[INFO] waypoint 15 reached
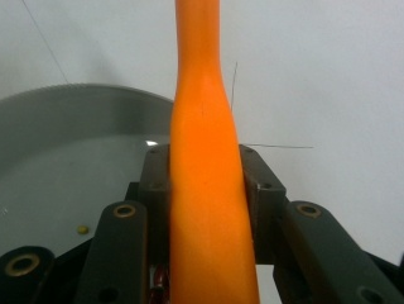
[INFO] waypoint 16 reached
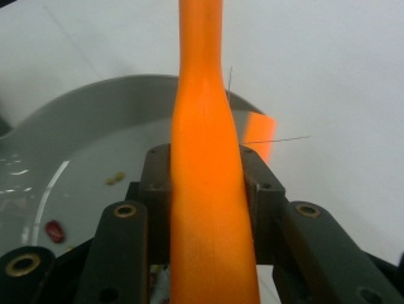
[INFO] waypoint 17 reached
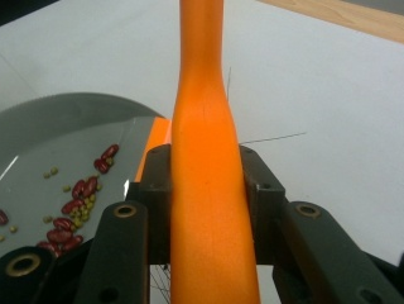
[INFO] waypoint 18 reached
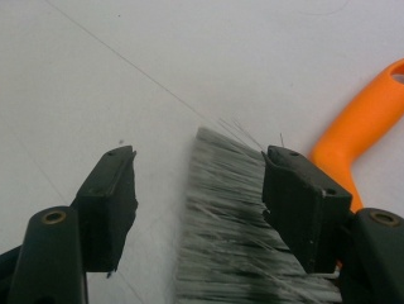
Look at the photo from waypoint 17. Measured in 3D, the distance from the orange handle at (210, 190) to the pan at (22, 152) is 0.213 m.
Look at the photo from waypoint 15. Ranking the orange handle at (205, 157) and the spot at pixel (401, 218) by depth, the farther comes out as the spot at pixel (401, 218).
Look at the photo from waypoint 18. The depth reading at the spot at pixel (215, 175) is 0.150 m.
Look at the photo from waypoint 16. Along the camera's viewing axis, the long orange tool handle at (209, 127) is 0.095 m out.
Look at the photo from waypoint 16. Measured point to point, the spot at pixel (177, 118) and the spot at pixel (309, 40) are 0.170 m apart.
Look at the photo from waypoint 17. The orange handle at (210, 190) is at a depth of 0.082 m.
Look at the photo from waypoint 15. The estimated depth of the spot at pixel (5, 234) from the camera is 0.140 m.
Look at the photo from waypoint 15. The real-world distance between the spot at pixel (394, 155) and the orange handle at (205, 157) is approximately 0.145 m.
